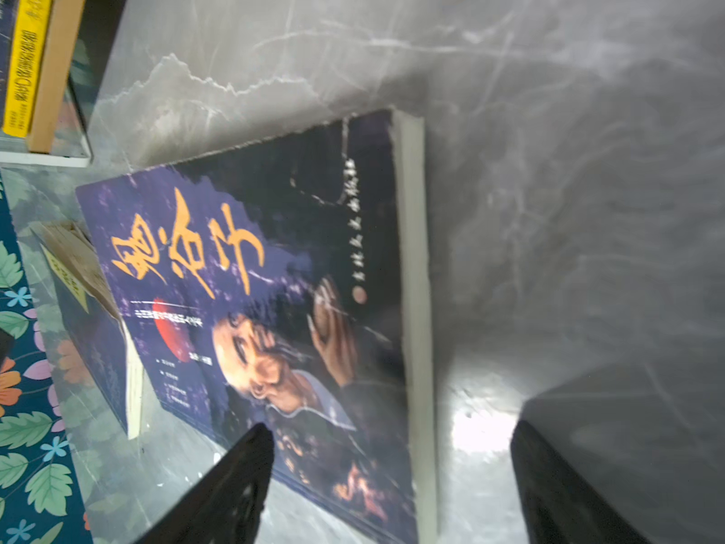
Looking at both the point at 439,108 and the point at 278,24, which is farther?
the point at 278,24

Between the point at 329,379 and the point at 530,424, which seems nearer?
the point at 530,424

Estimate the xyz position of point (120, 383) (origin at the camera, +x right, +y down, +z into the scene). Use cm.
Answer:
(-20.4, 8.9, 28.3)

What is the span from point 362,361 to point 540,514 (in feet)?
0.21

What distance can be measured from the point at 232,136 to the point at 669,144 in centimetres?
16.3

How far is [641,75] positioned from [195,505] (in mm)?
132

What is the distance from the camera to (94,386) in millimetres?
358

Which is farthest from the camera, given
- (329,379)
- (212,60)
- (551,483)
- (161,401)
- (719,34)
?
(161,401)

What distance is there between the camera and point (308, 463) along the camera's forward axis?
0.454 feet

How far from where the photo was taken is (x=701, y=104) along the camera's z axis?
58 millimetres

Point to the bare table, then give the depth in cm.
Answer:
(616, 189), 6.8 cm

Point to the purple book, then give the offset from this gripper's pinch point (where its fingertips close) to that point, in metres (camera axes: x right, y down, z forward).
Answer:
(263,292), offset (-0.046, -0.040, 0.032)

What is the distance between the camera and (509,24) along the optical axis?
3.01 inches

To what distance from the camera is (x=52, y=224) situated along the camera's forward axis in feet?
1.15

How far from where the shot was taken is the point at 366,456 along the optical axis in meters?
0.12

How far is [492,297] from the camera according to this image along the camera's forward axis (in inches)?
3.55

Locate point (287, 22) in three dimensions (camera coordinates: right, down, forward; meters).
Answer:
(-0.029, -0.092, 0.121)

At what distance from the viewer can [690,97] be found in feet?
0.19

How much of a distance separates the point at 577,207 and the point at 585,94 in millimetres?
26
